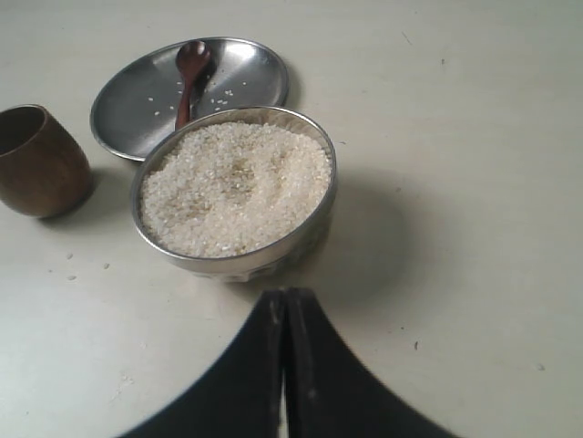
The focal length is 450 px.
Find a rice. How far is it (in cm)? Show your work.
Position in the image: (238, 186)
Edges: (142, 190), (325, 190)
Apparent size = 325 - 142 = 183 px
Actual size: about 12.4 cm
Depth = focal length * actual size / apparent size = 450 * 12.4 / 183 = 30.5 cm
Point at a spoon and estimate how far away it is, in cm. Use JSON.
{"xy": [193, 57], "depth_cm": 49.8}
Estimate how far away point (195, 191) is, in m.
0.305
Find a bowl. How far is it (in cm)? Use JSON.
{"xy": [264, 260], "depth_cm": 25.8}
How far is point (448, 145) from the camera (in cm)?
36.7
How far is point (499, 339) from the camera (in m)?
0.261
